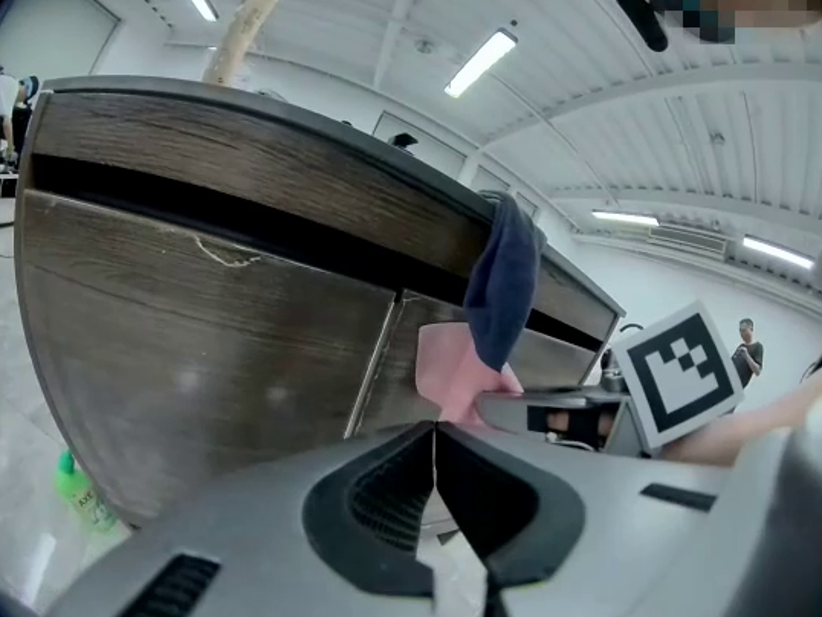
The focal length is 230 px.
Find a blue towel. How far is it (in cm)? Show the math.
Pixel: (500, 295)
Edge pixels: (471, 277), (535, 288)
Size in the image = √((535 − 471)² + (288 − 277)²) = 65 px
Actual size ≈ 4.7 cm
Depth = focal length × actual size ÷ size in the image = 230 × 4.7 ÷ 65 = 16.6 cm
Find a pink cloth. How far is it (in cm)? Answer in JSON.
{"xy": [451, 374], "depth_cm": 21.8}
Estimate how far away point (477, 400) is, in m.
0.205
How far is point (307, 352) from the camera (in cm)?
16.9
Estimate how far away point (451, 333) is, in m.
0.212
